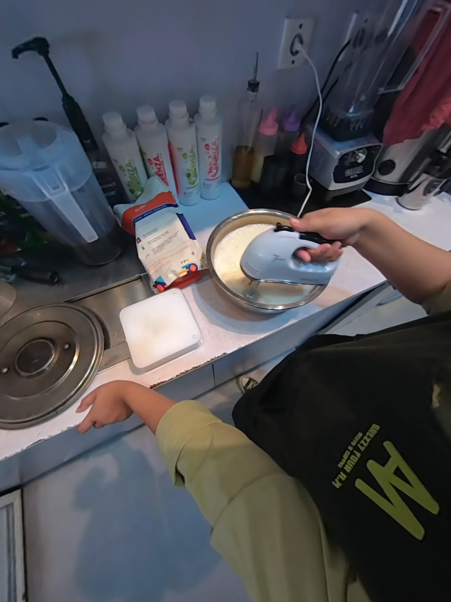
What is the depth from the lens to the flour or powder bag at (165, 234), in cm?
58.1
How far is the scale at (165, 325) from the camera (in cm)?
50.0
